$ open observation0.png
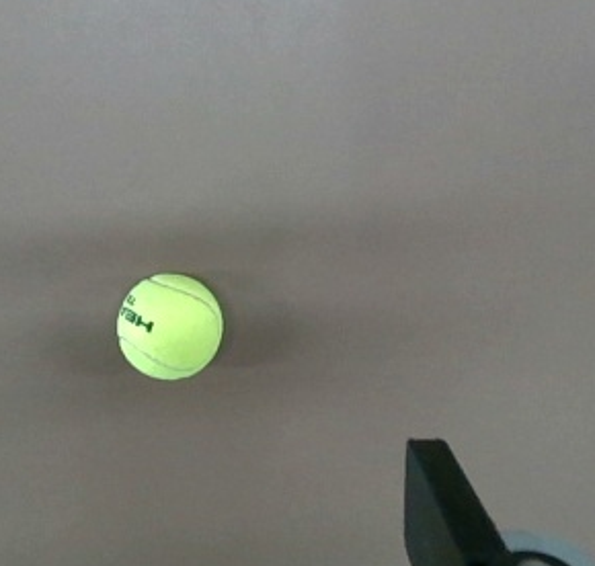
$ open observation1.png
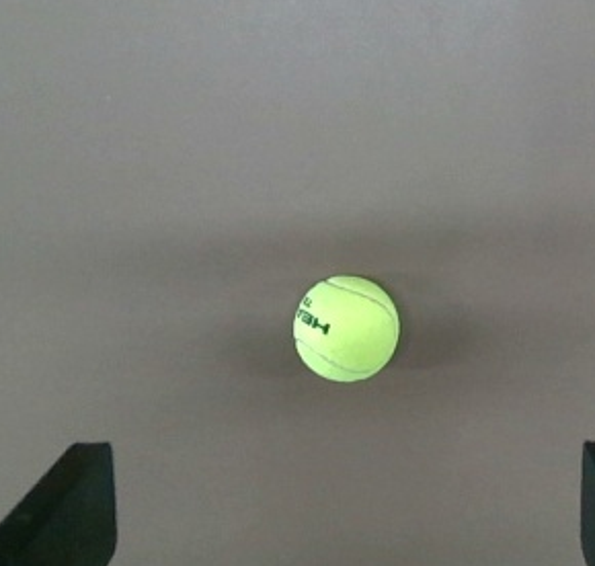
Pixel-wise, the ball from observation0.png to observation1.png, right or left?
right
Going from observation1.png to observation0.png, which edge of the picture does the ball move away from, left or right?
right
